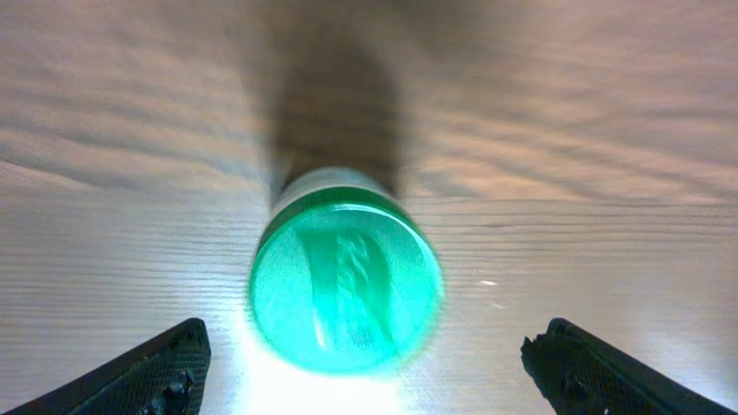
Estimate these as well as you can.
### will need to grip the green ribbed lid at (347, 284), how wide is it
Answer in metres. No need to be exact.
Around 0.06 metres, I'd say.

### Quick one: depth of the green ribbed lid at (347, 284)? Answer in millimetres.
Looks like 123 millimetres.

